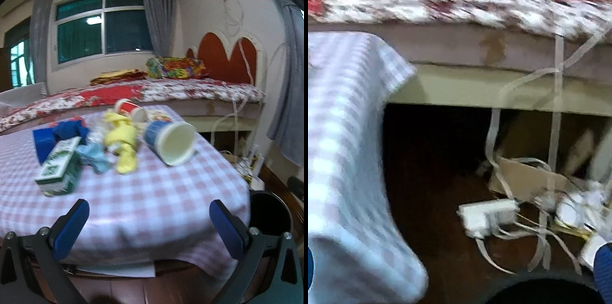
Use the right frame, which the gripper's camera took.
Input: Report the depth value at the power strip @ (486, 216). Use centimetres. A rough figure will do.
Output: It's roughly 79 centimetres from the lens.
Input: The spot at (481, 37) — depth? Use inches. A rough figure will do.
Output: That's 27 inches.
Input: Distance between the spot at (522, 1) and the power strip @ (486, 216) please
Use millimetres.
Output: Approximately 503 millimetres.
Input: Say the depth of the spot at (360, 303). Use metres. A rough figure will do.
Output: About 0.26 metres from the camera.
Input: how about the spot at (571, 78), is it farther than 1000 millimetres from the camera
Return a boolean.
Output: False
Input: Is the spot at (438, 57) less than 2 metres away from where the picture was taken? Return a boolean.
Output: True
